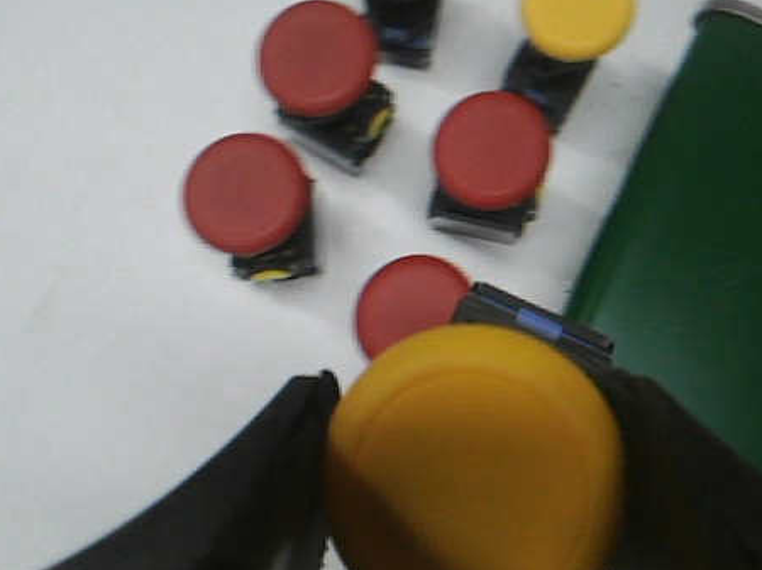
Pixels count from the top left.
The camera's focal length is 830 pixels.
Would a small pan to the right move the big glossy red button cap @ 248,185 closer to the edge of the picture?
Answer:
Yes.
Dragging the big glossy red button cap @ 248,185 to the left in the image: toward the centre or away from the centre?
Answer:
Away from the centre.
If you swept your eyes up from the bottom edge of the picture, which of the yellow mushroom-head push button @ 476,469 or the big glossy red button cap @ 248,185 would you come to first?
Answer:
The yellow mushroom-head push button.
